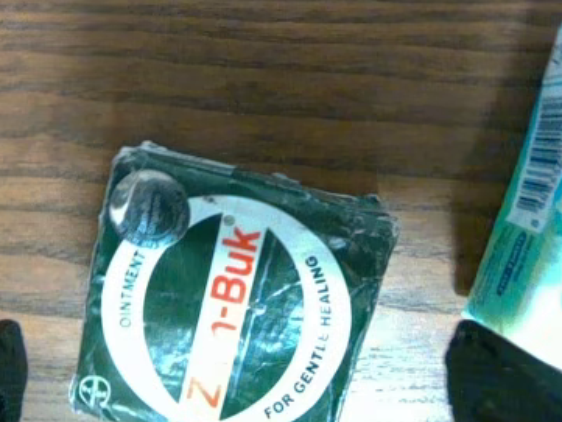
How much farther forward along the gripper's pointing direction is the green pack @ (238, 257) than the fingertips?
1.8 cm
